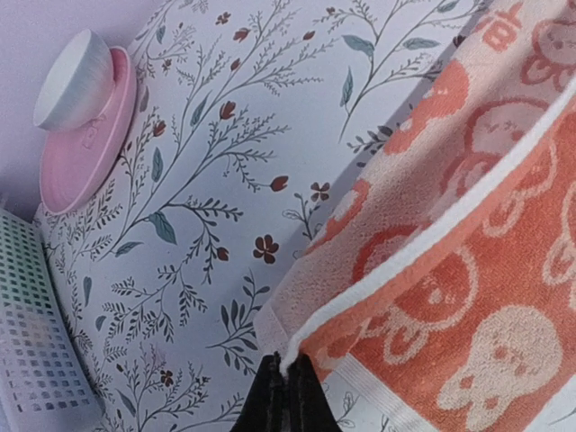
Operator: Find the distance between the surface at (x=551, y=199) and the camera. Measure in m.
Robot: About 0.111 m from the camera.
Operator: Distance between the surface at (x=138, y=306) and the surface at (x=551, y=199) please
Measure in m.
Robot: About 0.281 m.
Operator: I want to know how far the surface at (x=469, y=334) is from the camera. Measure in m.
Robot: Approximately 0.119 m.
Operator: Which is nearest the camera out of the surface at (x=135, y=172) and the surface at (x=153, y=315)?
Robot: Pretty sure it's the surface at (x=153, y=315).
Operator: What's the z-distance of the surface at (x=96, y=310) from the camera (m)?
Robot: I'd estimate 0.244 m.
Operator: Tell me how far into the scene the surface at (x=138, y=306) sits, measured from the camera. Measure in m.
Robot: It's roughly 0.217 m from the lens.
